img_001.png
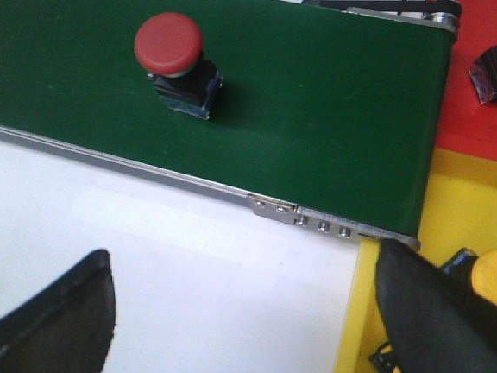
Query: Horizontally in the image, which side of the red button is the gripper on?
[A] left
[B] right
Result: [B]
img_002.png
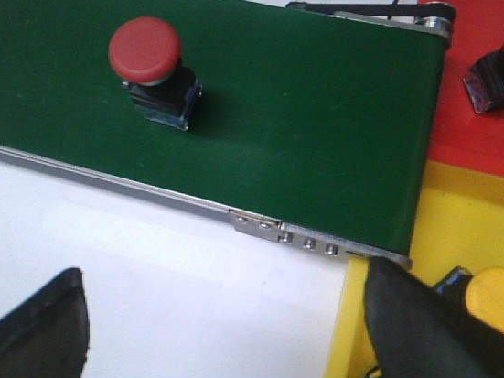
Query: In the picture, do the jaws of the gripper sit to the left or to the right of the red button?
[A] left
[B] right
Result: [B]
